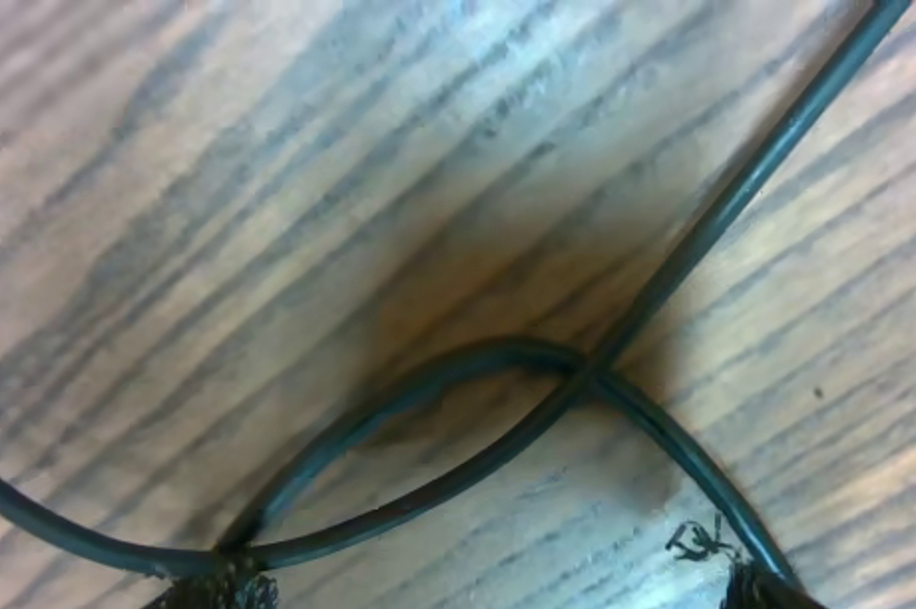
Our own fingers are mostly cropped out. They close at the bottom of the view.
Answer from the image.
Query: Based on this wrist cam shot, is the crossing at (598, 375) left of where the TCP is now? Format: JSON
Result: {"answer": false}
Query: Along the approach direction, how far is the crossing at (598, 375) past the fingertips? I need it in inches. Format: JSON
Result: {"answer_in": 1}
